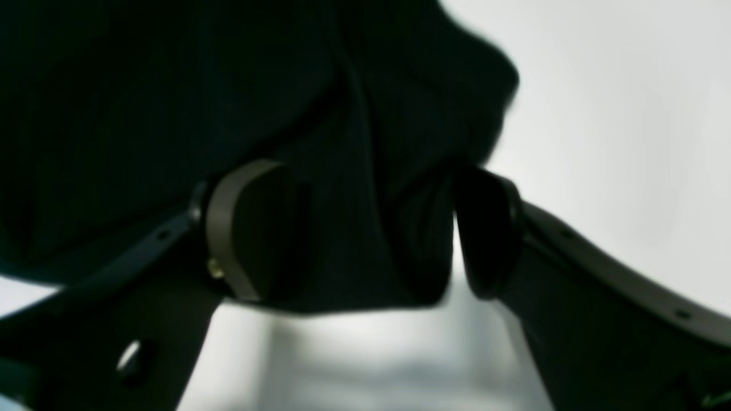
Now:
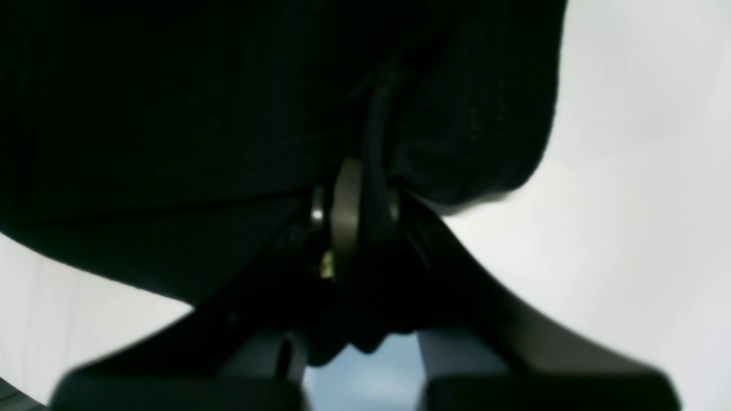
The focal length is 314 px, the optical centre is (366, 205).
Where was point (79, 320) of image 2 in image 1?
out of view
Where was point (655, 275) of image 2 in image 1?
out of view
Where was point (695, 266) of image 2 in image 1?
out of view
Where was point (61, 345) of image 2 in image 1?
out of view
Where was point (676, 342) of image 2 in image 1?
out of view
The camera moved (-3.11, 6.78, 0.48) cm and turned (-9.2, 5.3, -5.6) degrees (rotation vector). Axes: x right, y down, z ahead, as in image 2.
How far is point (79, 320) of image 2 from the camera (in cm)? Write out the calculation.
In image 1: out of view, so can't triangulate
Estimated depth ≈ 17.0 cm
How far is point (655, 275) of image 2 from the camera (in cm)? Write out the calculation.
In image 1: out of view, so can't triangulate
Estimated depth ≈ 13.0 cm
